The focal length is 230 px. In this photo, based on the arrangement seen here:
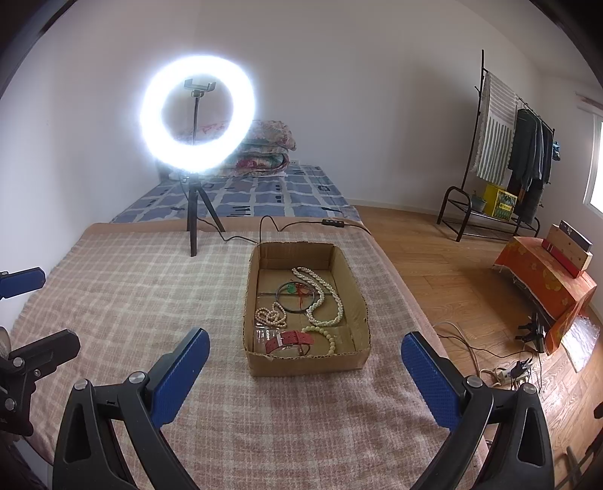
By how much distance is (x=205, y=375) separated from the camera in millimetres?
277

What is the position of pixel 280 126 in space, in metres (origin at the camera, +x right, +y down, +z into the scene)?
(-0.120, -0.733, 1.095)

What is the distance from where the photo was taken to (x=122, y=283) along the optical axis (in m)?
0.399

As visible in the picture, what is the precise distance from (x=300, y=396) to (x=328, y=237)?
0.451 metres

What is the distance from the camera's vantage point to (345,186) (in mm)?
1793

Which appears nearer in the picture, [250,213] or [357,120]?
[250,213]

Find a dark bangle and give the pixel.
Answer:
(293, 298)

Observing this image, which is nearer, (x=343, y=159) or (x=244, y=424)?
(x=244, y=424)

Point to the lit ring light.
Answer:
[198,115]

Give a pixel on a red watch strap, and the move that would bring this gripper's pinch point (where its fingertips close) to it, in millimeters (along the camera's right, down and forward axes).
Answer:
(290, 340), offset (-17, 61, 147)

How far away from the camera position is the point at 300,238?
2.044ft

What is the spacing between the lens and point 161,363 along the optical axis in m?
0.073

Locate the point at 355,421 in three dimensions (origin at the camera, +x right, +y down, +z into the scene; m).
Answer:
(0.066, 0.203, 0.240)

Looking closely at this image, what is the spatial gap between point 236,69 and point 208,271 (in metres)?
0.437

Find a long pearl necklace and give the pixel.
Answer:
(323, 298)

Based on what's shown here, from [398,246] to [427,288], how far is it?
1.326 ft

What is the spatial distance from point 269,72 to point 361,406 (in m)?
1.856

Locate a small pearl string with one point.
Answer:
(271, 316)

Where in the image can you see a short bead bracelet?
[327,336]

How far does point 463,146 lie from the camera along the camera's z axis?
1.584 m

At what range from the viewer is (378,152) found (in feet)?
5.390

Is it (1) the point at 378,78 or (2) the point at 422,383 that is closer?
(2) the point at 422,383

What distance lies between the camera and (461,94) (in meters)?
1.289
